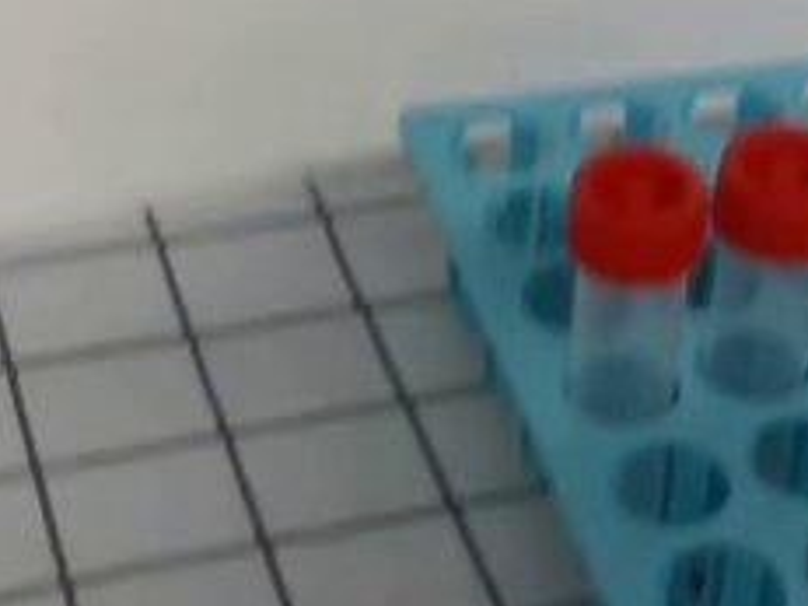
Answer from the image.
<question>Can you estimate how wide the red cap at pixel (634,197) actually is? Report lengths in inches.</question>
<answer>I'd put it at 1.1 inches.</answer>
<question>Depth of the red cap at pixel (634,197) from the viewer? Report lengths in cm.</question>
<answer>45.7 centimeters, roughly.</answer>
